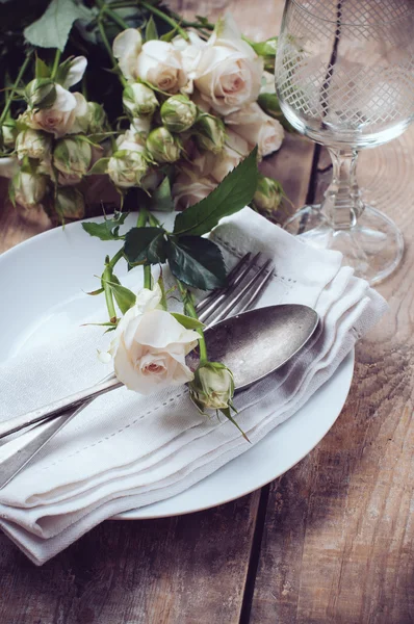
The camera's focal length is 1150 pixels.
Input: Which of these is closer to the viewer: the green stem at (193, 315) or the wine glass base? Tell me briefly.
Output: the green stem
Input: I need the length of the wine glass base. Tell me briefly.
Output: Roughly 7.0 centimetres.
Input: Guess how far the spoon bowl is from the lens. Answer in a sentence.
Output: It's about 56.3 centimetres away.
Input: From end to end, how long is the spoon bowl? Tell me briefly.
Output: 6.7 centimetres.
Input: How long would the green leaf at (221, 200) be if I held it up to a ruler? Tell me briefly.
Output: Maybe 5.3 centimetres.
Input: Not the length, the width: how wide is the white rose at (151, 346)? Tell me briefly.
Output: Something like 4.3 centimetres.
